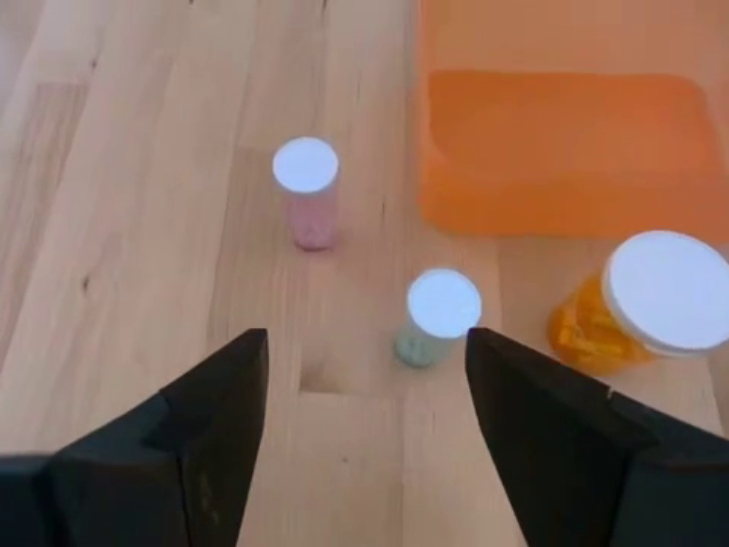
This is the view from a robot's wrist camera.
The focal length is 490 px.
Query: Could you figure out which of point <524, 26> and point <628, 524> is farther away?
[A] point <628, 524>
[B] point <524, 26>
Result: B
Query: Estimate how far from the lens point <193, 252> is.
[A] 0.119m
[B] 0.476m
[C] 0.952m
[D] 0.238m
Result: D
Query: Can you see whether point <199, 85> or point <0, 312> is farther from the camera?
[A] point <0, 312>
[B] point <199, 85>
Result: B
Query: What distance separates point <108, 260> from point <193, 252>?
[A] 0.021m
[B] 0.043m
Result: B
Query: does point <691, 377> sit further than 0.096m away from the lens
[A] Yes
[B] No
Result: A
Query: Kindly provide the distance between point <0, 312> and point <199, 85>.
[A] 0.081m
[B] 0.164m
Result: B
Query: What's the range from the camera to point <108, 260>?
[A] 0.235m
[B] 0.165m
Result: A
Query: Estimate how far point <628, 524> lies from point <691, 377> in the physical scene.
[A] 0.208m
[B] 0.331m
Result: A
